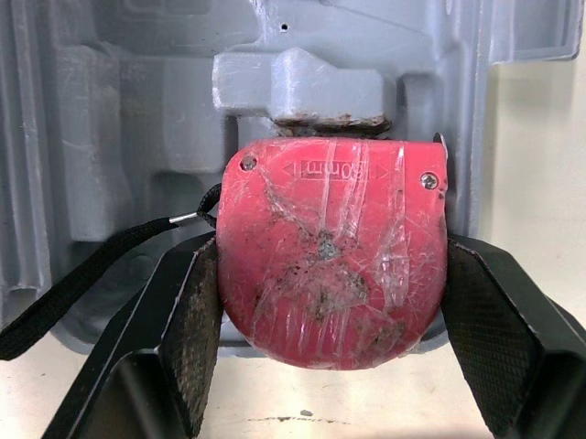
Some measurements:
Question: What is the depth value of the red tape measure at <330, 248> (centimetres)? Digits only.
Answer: 8.3

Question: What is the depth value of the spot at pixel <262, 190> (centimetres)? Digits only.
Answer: 8.7

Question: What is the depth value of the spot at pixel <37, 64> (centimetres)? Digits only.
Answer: 9.1

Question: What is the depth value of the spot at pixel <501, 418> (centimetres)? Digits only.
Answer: 6.6

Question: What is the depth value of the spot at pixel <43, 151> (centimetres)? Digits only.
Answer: 9.3

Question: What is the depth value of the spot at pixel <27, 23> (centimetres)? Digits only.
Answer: 9.0

